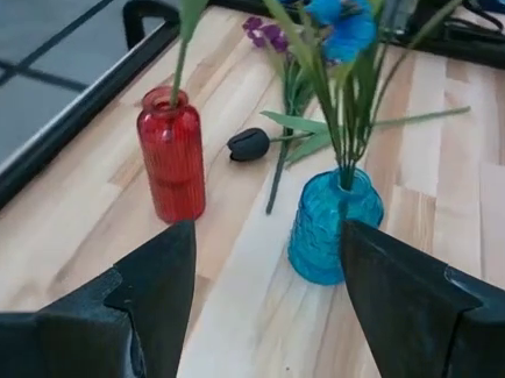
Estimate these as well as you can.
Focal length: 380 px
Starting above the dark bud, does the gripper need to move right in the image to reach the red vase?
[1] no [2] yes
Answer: 1
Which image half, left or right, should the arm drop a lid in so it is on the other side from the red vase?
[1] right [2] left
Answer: 1
